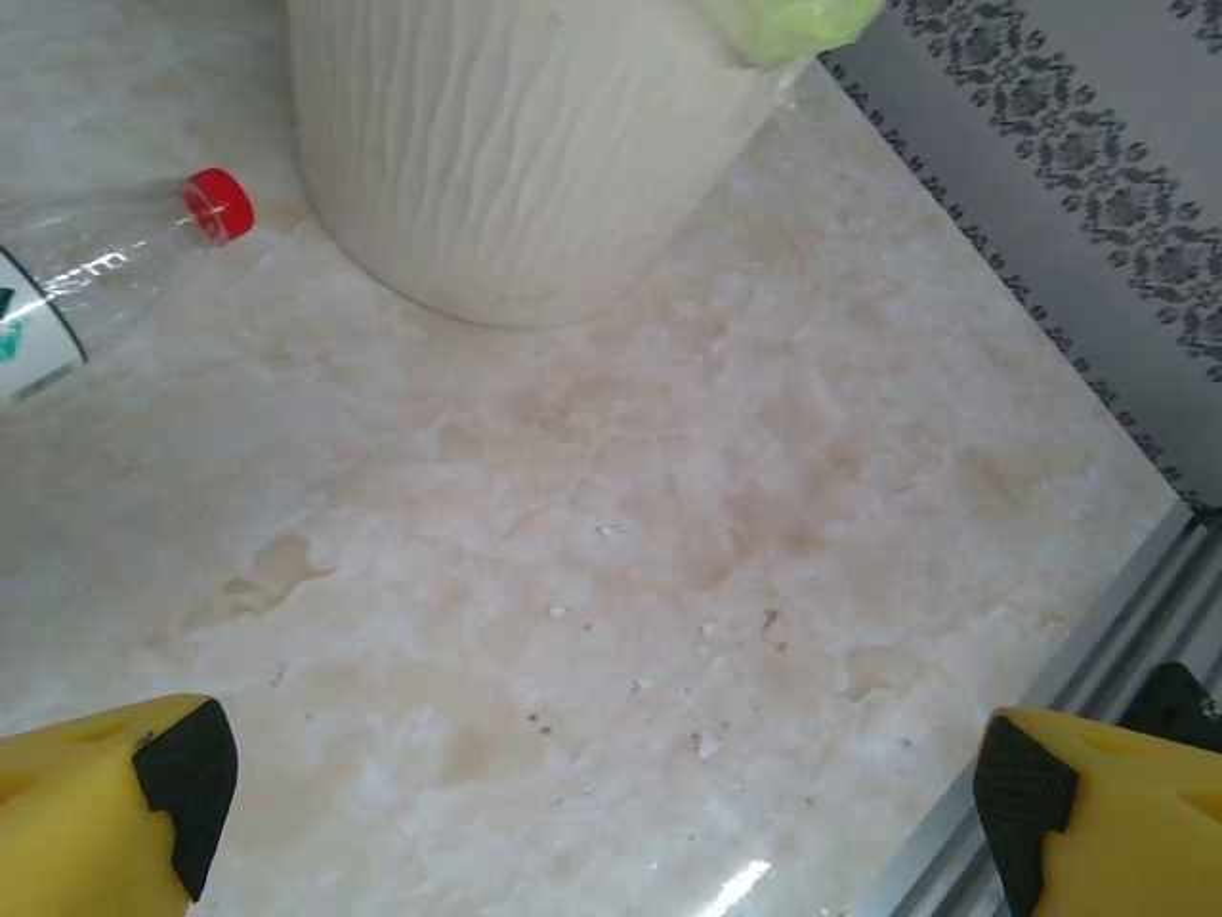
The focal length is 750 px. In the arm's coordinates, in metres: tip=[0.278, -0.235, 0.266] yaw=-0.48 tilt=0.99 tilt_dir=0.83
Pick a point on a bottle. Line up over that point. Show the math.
Bottle: pixel (90, 258)
Going straight down, the gripper lands at: (373, 821)
Offset right in the picture ≈ -0.150 m
Offset up in the picture ≈ 0.205 m
Picture right, in the arm's axes = (cos(yaw), sin(yaw)) = (cos(-0.48), sin(-0.48)) = (0.887, -0.462)
Picture up, in the arm's axes = (-sin(yaw), cos(yaw)) = (0.462, 0.887)
Move = offset right × picture right + offset up × picture up = -0.150 × (0.887, -0.462) + 0.205 × (0.462, 0.887) = (-0.038, 0.251) m
Target = tip + move = (0.278, -0.235) + (-0.038, 0.251) = (0.240, 0.016) m
Length of the move = √((-0.038)² + 0.251²) = 0.254 m
Lined up before moving (within 0.02 m)? 0.254 ≥ 0.02, so no
